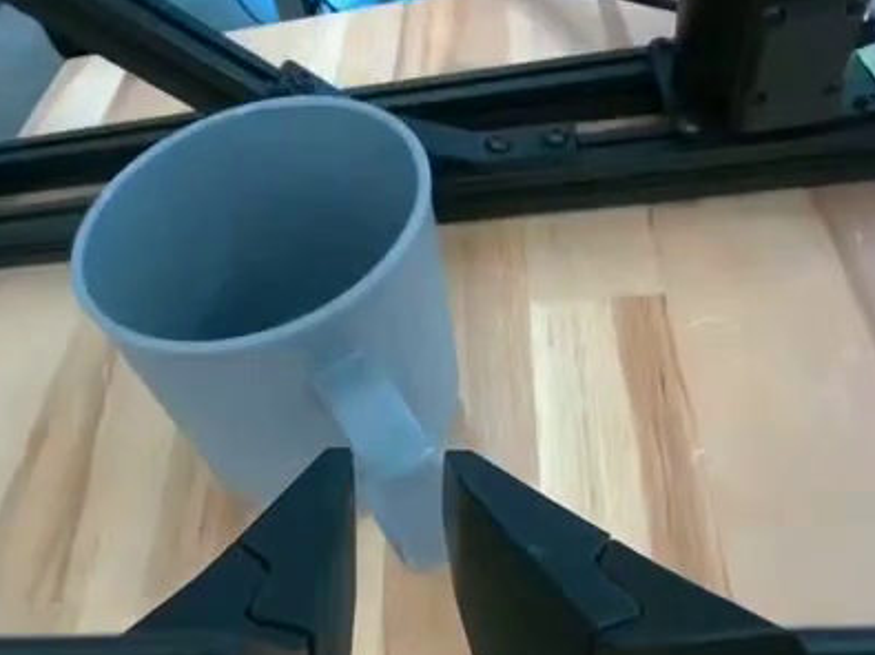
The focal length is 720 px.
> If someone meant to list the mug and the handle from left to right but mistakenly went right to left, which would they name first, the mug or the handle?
the handle
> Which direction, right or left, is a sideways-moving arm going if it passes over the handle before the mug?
left
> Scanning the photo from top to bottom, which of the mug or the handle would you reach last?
the handle
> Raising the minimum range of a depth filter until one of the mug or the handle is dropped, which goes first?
the handle
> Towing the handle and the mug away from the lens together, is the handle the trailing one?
yes
